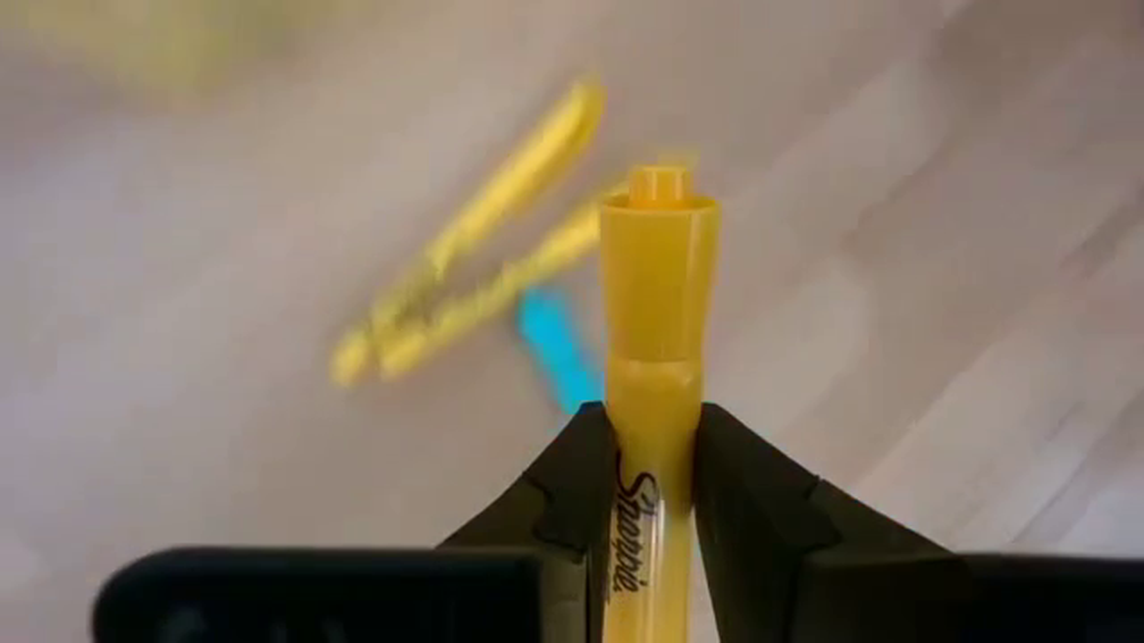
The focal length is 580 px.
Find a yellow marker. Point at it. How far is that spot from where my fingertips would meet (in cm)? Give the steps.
Where the fingertips would meet: pixel (630, 428), depth: about 11.0 cm
Yellow marker: pixel (656, 220), depth: about 8.3 cm
Ahead = object depth - fingertip depth = 8.3 - 11.0 = -2.7 cm
Right of the fingertips: about 0.1 cm
Down from the fingertips: about -3.4 cm
Total distance = sqrt(ahead^2 + right^2 + down^2) = sqrt((-2.7)^2 + 0.1^2 + (-3.4)^2) = 4.3 cm
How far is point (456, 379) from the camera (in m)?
0.21
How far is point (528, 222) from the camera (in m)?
0.21
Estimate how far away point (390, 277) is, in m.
0.20
